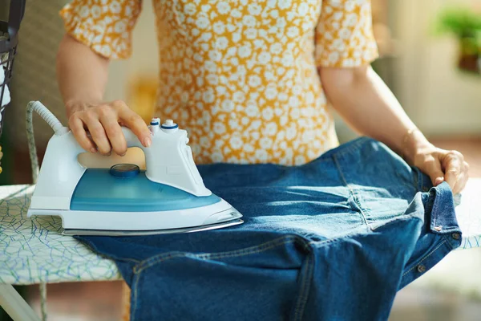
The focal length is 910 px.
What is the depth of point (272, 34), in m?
1.406
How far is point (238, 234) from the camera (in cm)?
115.0
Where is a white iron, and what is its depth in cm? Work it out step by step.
Position in the image: (126, 187)
Endpoints: (33, 169), (241, 216)
Size in the image = sqrt((241 - 33)**2 + (216 - 169)**2) = 213 px
Real size ~ 28.0 cm
Distance = focal length * real size / size in the image = 910 * 28.0 / 213 = 119.6 cm
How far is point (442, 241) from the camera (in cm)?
117.2
